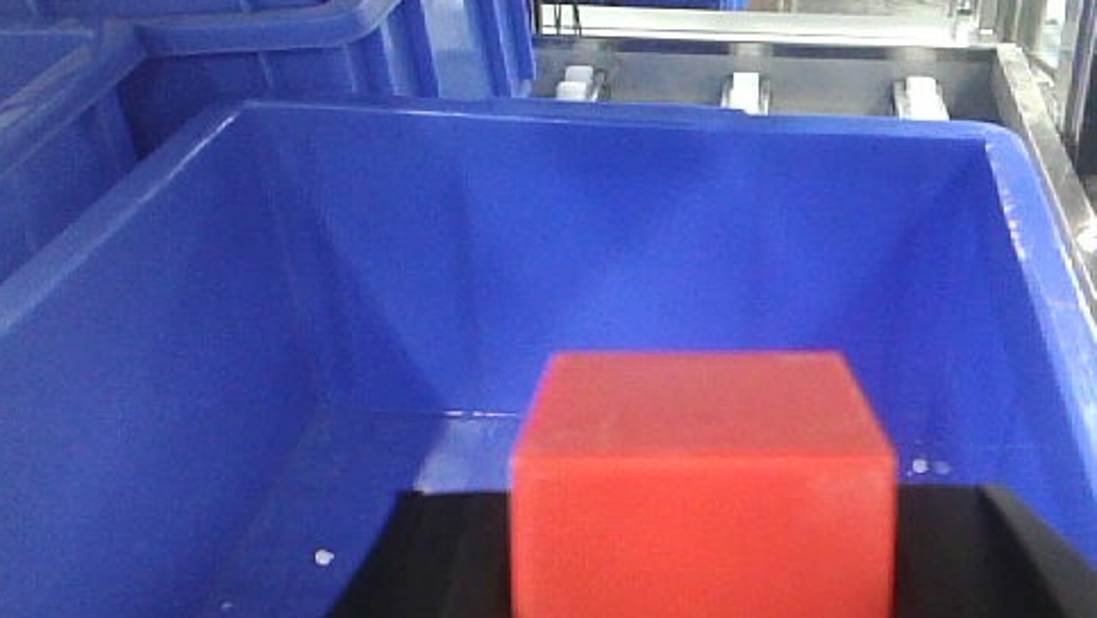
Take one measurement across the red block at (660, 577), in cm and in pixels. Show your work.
Real size ≈ 3.4 cm
Endpoints: (514, 577), (891, 577)
Size in the image = 891 - 514 = 377 px
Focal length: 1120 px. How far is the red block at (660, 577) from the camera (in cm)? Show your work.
Depth = focal length * real size / size in the image = 1120 * 3.4 / 377 = 10.1 cm
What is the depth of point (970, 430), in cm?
46.2
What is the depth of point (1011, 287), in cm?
39.6
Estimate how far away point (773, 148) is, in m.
0.48
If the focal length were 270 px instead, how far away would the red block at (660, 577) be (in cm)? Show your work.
Depth = focal length * real size / size in the image = 270 * 3.4 / 377 = 2.4 cm
